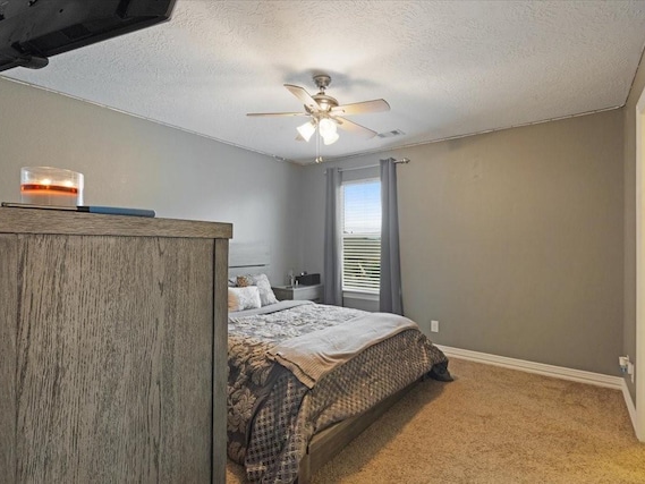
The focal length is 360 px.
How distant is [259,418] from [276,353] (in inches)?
14.4

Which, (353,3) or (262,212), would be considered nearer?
(353,3)

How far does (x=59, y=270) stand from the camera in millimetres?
566

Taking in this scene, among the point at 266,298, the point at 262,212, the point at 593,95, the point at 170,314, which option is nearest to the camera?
the point at 170,314

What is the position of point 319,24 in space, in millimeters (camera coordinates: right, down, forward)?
(-18, -1258, 2061)

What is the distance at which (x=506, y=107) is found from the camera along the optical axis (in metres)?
3.20

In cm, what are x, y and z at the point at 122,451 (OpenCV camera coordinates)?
(-35, 37, 63)

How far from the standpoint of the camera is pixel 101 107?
10.8ft

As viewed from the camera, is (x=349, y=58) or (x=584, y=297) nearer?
(x=349, y=58)

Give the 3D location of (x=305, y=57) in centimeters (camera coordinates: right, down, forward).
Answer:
(-11, -125, 241)

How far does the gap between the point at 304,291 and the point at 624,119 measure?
3810 mm

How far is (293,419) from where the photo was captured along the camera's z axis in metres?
1.90

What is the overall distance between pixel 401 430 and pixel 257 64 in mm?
2752

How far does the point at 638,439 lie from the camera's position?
230 centimetres

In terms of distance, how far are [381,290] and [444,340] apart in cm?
94

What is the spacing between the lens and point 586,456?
2.16 m

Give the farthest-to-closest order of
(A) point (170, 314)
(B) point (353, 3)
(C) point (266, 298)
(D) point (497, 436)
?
(C) point (266, 298) → (D) point (497, 436) → (B) point (353, 3) → (A) point (170, 314)

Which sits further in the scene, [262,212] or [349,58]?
[262,212]

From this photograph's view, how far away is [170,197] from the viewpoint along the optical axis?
151 inches

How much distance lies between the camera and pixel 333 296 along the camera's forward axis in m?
4.94

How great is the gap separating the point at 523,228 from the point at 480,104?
1.35 meters

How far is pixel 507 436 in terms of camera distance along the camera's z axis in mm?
2382

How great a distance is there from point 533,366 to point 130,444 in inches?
154
